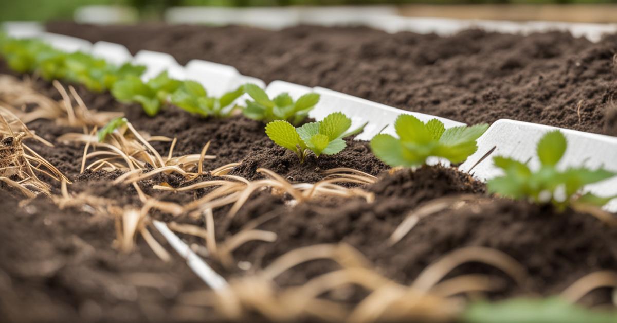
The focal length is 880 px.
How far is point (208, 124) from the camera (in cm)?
105.1
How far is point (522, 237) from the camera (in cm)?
64.0
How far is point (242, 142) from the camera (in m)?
0.98
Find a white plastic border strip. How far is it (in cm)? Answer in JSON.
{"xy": [191, 258], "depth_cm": 66.7}
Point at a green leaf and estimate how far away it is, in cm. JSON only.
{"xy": [462, 134], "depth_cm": 75.2}
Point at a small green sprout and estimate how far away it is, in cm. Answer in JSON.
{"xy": [425, 141], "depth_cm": 72.5}
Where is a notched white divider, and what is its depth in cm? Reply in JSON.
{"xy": [366, 113], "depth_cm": 97.6}
